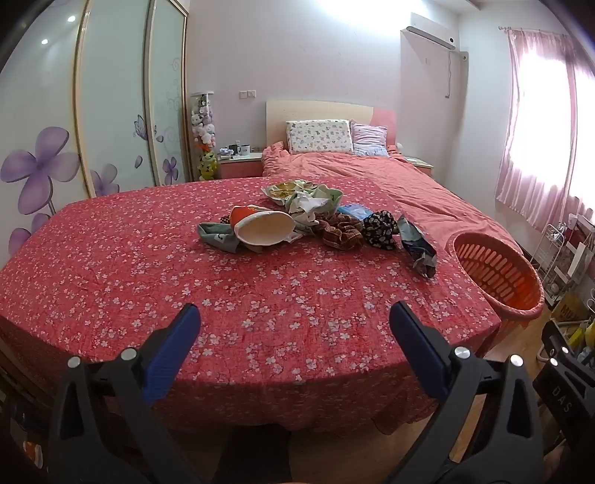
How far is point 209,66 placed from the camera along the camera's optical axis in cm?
168.2

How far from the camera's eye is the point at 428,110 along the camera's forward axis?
2.185 m

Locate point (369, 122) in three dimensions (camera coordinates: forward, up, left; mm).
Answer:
(2156, 1321, -794)

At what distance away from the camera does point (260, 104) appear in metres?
2.018

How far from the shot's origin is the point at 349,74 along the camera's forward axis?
6.300 feet

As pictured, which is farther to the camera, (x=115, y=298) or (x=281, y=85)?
(x=281, y=85)

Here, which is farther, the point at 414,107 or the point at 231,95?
the point at 414,107

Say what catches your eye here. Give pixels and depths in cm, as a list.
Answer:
- orange-and-white paper bowl (260, 225): 30.3 cm
- red flowered cloth (149, 268): 28.9 cm
- yellow snack packet (285, 188): 50.7 cm
- silvery blue packet (417, 242): 30.3 cm

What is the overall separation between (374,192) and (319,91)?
6.732 ft

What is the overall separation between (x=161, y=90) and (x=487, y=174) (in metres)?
3.495

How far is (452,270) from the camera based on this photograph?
1.002 ft

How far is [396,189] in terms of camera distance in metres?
1.372

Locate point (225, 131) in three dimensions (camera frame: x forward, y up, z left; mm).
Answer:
(2117, 1170, 744)

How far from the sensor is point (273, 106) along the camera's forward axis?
1.990 meters

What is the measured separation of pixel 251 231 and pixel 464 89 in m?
3.495

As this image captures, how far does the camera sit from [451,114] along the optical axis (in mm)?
2220

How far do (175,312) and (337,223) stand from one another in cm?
27.6

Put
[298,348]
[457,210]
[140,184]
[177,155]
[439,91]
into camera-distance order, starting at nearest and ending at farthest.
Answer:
1. [298,348]
2. [457,210]
3. [140,184]
4. [177,155]
5. [439,91]
